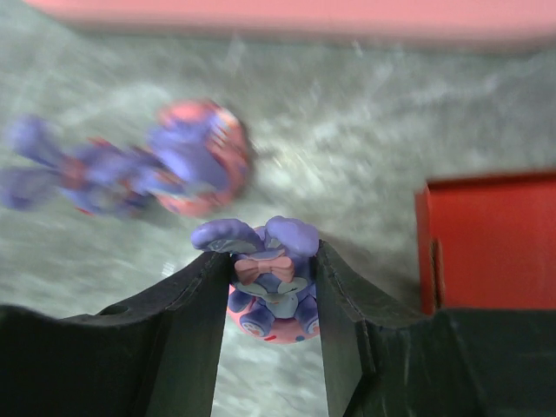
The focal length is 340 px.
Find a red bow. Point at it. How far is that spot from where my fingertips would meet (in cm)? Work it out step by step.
Where the fingertips would meet: at (272, 249), depth ≈ 14.9 cm
Red bow: at (248, 268), depth ≈ 12.7 cm
Ahead = object depth - fingertip depth = 12.7 - 14.9 = -2.2 cm
Right of the fingertips ≈ -0.8 cm
Down from the fingertips ≈ 0.5 cm
Distance = sqrt(ahead^2 + right^2 + down^2) = sqrt((-2.2)^2 + (-0.8)^2 + 0.5^2) = 2.4 cm
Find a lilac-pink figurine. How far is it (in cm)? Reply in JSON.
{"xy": [273, 295], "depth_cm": 14.2}
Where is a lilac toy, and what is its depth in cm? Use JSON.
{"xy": [105, 178], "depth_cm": 14.4}
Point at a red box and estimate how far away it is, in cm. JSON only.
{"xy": [487, 228], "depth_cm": 14.9}
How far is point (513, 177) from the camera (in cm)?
14.9
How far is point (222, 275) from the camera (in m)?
0.117
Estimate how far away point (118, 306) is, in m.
0.078
